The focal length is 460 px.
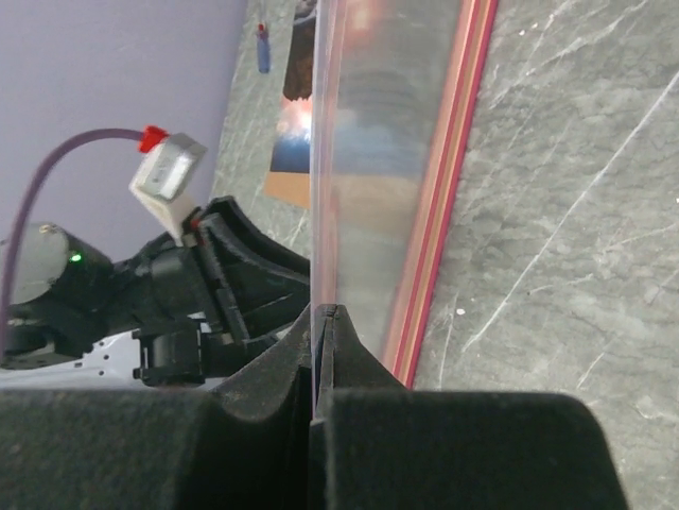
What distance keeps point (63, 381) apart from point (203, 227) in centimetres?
32.6

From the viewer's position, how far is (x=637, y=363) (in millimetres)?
275

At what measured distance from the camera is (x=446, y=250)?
1.310 ft

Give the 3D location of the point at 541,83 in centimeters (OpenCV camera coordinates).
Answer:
(15.2, -12.9, 34.2)

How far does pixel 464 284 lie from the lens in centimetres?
38.1

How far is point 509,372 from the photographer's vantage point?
0.34 m

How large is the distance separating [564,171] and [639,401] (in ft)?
0.51

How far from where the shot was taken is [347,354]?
0.317 ft

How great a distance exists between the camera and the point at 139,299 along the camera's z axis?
34.5cm

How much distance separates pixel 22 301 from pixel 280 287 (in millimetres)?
169

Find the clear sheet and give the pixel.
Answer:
(364, 160)

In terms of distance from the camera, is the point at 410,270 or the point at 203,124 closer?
the point at 410,270

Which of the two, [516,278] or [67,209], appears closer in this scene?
[516,278]

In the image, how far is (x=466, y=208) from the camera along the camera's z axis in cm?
38.7

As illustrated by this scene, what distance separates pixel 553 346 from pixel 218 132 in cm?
70.2

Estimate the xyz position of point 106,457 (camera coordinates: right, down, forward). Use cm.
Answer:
(-1.5, 1.3, 3.1)

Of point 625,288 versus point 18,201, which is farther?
point 18,201

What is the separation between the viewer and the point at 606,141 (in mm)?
301
